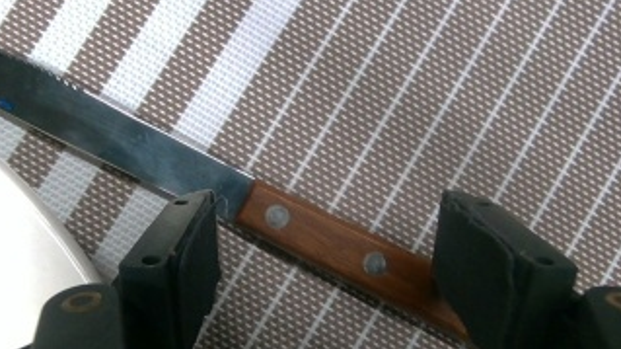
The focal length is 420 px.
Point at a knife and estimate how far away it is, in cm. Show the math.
Location: (0, 80)
Edges: (169, 196), (192, 149)
Apparent size = sqrt((192 - 169)**2 + (196 - 149)**2) = 52 px
True size ~ 1.4 cm
Distance = focal length * true size / apparent size = 420 * 1.4 / 52 = 11.3 cm
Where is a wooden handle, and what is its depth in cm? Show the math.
Location: (384, 270)
Edges: (349, 283), (373, 234)
Apparent size = sqrt((373 - 349)**2 + (283 - 234)**2) = 55 px
True size ~ 1.4 cm
Distance = focal length * true size / apparent size = 420 * 1.4 / 55 = 10.7 cm
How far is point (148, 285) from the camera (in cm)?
6.6
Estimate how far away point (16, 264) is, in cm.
8.2
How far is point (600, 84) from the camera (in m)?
0.120
